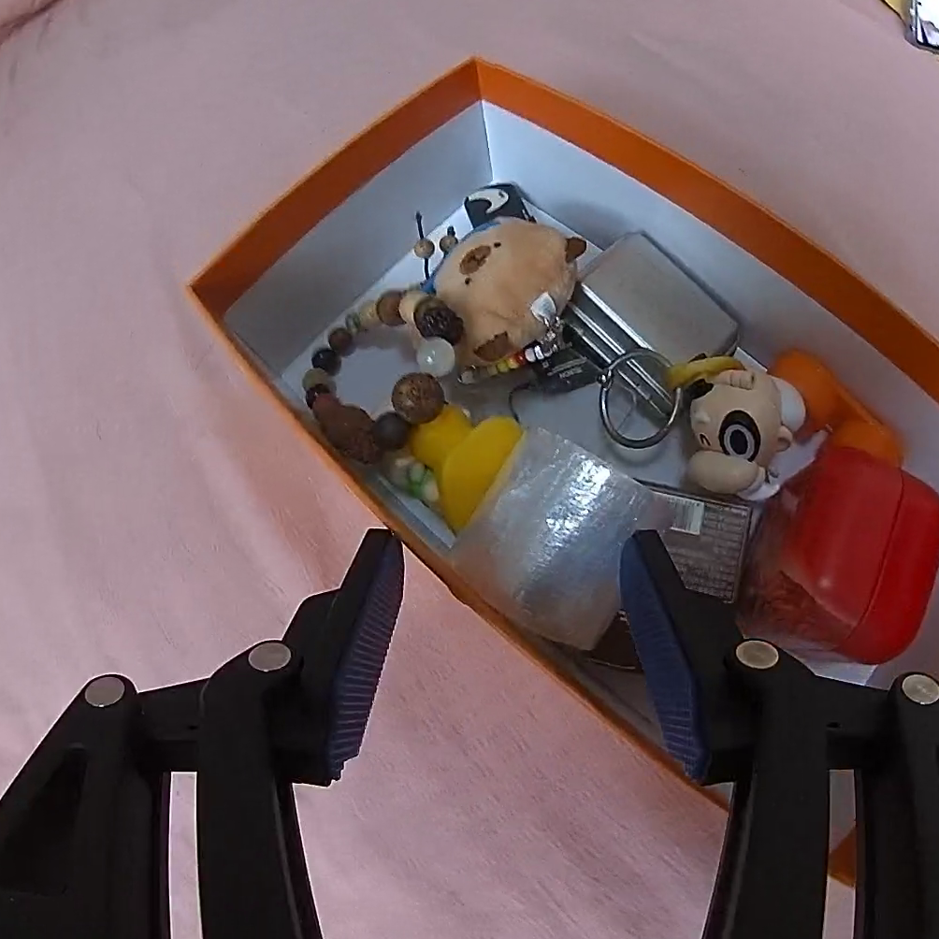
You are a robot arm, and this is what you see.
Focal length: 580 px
Input: Hey, how wide's the brown plush at pixel (491, 278)?
Output: ~4.0 centimetres.
Input: depth of the brown plush at pixel (491, 278)
Output: ~17.1 centimetres.
